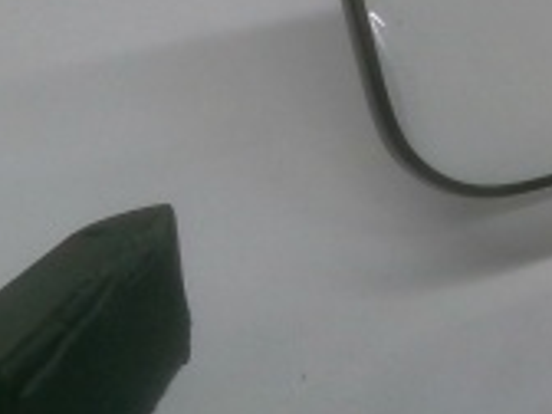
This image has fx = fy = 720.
distance from the surface at (520, 290) to the surface at (159, 248): 14cm
distance from the surface at (550, 21) to the surface at (27, 356): 16cm
distance from the surface at (376, 248) to the surface at (524, 139): 6cm
depth to the surface at (303, 54): 30cm
